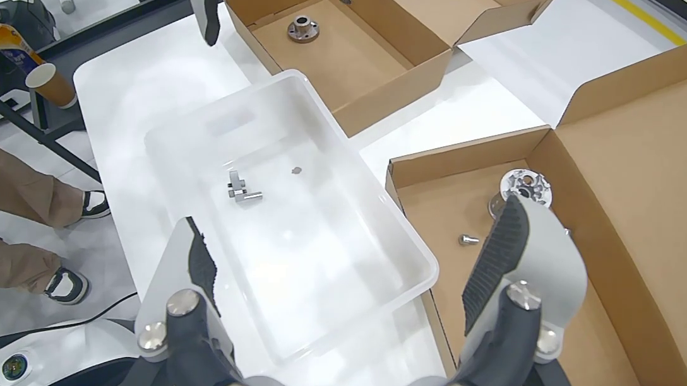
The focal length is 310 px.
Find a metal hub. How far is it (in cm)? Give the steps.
Pixel: (303, 30)
Opposite edges: (288, 29), (319, 29)
Size in pixels = 319 - 288 = 31 px
True size: about 5.3 cm
Depth = focal length * true size / size in pixels = 310 * 5.3 / 31 = 53.0 cm
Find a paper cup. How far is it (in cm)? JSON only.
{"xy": [45, 79], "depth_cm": 67.2}
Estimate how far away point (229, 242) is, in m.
0.378
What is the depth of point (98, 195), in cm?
98.7
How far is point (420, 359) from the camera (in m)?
0.326
